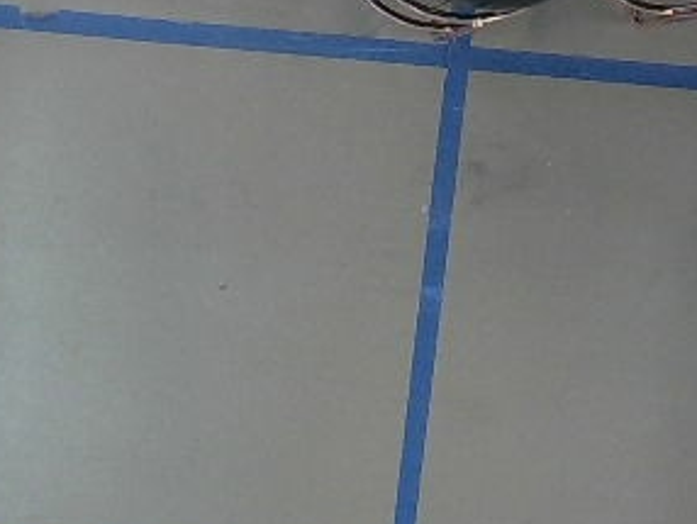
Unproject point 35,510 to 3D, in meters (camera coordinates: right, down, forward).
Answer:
(-0.141, 0.112, 0.505)

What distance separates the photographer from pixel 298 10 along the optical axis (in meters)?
0.48

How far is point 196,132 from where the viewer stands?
0.48 meters

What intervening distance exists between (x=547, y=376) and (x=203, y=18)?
21.8 cm

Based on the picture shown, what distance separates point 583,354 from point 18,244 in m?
0.25

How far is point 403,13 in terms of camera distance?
476mm

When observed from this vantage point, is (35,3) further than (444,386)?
No

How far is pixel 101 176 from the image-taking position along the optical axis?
48.3cm

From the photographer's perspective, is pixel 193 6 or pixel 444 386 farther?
pixel 444 386

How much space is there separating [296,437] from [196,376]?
5.3cm

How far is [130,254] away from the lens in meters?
0.49

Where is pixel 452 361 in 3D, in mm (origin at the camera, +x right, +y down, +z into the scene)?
(46, 44, 504)

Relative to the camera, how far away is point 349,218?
1.614ft

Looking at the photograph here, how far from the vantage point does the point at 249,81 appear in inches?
18.91

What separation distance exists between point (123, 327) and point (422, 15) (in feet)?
0.61

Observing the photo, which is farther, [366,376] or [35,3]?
[366,376]

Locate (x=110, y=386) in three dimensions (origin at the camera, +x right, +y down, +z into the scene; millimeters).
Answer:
(-106, 55, 498)

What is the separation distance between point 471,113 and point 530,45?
38 millimetres

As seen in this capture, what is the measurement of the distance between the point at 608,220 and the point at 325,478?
17.0cm

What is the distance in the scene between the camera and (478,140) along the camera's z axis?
1.607 ft

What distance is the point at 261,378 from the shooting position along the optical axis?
1.644ft
